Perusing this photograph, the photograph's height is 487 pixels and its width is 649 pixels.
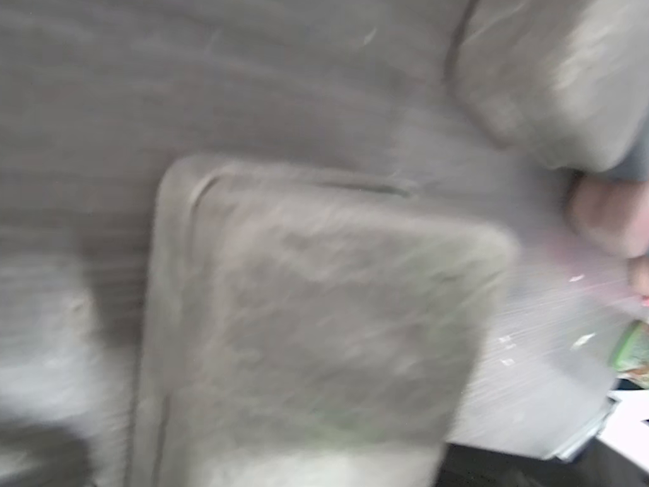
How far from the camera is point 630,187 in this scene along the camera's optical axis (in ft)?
0.665

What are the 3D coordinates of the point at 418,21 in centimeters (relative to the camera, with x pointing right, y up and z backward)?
(2.2, 5.0, -10.8)

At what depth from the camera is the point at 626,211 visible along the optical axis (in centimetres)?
20.6

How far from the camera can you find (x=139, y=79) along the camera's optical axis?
0.236 ft

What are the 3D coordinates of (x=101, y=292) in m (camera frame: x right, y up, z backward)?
(-0.044, -0.009, -0.080)

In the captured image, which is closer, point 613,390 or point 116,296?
point 116,296

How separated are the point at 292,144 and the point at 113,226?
4.2 cm

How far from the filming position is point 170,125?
0.078 m

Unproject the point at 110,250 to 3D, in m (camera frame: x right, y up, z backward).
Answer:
(-0.041, -0.001, -0.079)

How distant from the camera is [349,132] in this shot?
10.7 cm

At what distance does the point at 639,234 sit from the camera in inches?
8.70

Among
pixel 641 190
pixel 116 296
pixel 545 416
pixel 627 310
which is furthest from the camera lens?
pixel 627 310

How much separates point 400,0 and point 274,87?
1.49 inches

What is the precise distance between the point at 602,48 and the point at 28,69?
0.119 m

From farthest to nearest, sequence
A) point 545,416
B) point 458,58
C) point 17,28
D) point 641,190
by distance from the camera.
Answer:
point 545,416 > point 641,190 > point 458,58 > point 17,28

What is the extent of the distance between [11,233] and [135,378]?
1.61 inches

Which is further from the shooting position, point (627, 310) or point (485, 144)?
point (627, 310)

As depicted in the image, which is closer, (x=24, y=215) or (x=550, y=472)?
(x=24, y=215)

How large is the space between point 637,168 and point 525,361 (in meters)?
0.142

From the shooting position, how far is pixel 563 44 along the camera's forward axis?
0.331 feet

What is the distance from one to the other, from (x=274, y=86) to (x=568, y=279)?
0.821 feet

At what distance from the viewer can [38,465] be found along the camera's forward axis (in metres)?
0.084

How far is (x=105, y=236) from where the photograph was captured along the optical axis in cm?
7.7
